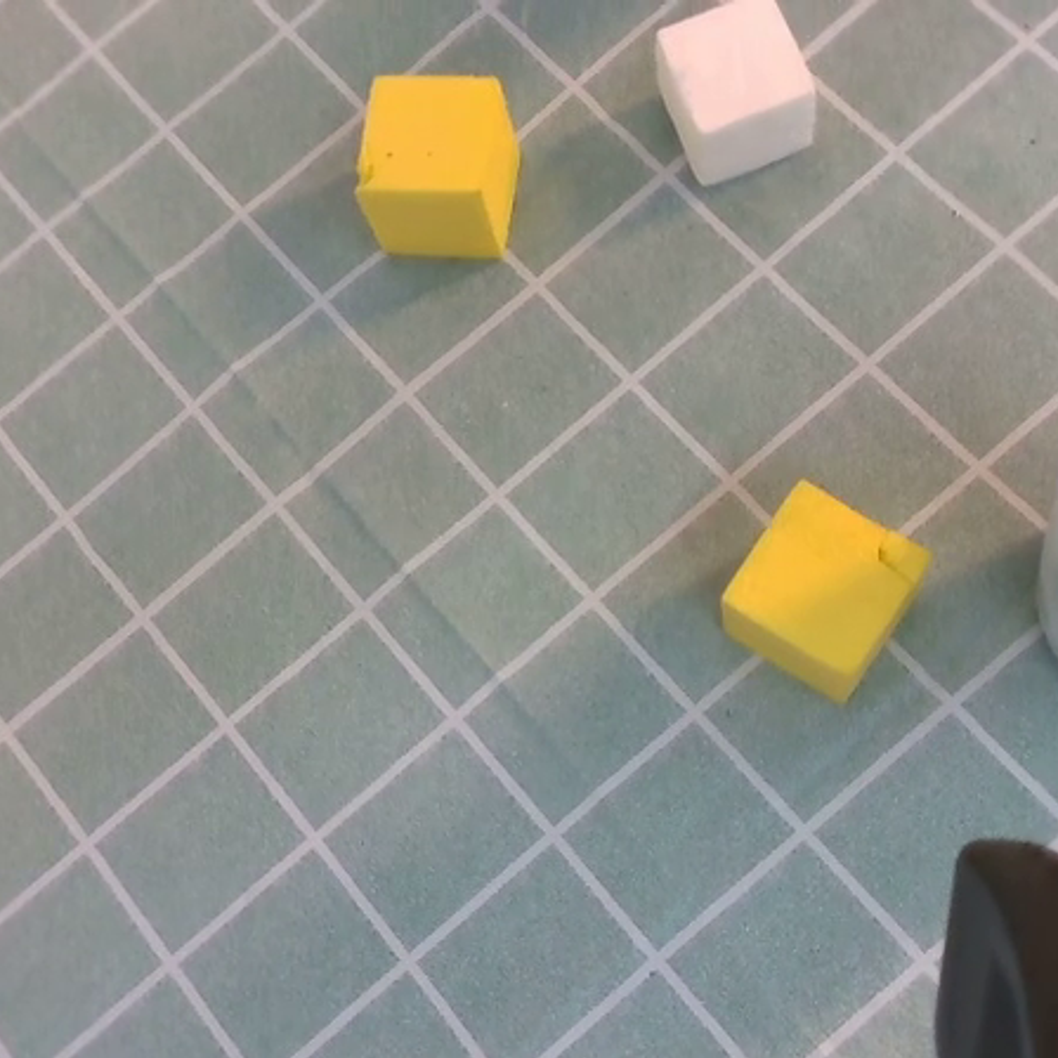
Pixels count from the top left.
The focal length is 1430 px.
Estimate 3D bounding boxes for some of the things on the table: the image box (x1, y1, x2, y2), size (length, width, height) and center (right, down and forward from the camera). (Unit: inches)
- yellow cube: [357, 76, 520, 257], [1.5, 1.4, 1.5], [-0.9, -3.8, 15.8] in

